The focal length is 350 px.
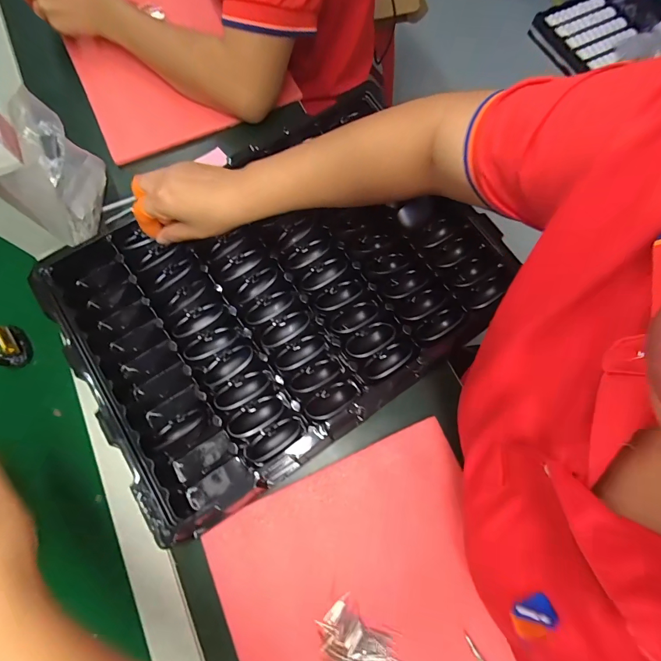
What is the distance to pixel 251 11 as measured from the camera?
398 millimetres

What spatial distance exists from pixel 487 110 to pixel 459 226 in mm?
164

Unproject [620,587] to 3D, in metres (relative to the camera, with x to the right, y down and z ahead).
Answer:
(0.128, 0.113, 0.149)

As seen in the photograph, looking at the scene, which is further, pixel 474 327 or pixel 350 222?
pixel 350 222

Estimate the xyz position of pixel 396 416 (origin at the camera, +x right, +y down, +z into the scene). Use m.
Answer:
(0.074, 0.096, 0.390)

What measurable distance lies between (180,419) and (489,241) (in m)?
0.400

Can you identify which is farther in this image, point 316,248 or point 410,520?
point 316,248

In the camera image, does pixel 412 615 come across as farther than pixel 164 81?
No

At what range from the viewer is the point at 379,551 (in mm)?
349

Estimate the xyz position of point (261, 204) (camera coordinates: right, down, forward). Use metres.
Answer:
(-0.069, -0.128, 0.367)

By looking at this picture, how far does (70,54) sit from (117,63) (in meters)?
0.076

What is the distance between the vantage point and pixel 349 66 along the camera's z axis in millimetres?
623

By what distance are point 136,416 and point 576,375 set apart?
1.265 ft

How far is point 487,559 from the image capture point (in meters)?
0.244

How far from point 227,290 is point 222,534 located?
252 mm

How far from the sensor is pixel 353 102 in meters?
0.458

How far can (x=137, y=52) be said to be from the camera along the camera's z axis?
490 mm

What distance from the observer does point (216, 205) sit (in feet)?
1.200

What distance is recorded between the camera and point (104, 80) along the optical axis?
530 millimetres

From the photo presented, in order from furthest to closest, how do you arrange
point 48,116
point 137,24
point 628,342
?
1. point 137,24
2. point 48,116
3. point 628,342

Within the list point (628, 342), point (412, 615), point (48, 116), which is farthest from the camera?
point (48, 116)

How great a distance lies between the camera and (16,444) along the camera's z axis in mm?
405

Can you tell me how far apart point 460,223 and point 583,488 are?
31.7cm
